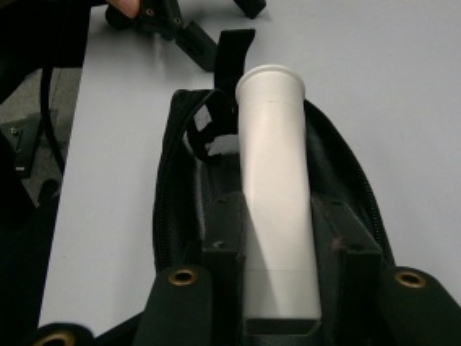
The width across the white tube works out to 1.9 cm.
